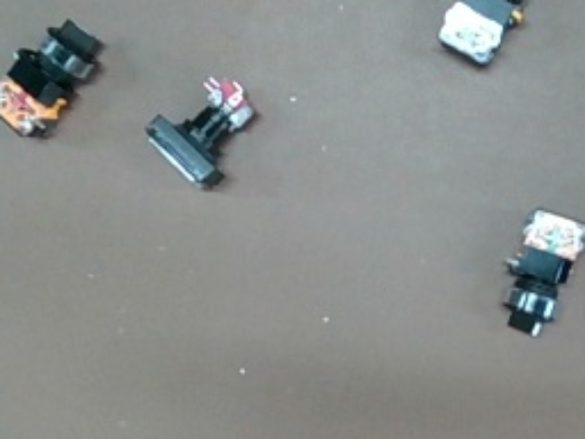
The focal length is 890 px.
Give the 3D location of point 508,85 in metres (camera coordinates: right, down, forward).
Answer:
(0.138, -0.085, 0.562)

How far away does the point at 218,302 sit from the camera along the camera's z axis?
60.2 cm

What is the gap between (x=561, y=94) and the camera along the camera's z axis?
555 mm

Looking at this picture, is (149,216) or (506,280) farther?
(149,216)

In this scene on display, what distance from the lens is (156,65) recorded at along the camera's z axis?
1.991ft

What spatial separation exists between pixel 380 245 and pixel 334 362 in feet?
0.275

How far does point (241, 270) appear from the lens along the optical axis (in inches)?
23.55

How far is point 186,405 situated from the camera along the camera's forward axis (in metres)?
0.607

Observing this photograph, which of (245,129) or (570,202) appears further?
(245,129)

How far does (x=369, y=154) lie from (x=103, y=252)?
0.191 metres

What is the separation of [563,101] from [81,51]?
30.9 centimetres

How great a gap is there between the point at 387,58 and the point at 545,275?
17.2 centimetres

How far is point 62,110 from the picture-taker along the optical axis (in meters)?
0.619

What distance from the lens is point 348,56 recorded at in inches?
22.90

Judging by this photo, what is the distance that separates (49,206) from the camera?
2.046 feet

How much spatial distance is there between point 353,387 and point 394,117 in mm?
179

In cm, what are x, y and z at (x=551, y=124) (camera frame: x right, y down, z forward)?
(16.6, -6.0, 55.6)

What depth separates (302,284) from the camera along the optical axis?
23.23 inches

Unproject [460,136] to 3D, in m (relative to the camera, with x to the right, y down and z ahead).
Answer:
(0.109, -0.053, 0.568)

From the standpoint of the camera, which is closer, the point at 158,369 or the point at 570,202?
the point at 570,202

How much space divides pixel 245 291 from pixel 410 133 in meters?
0.151
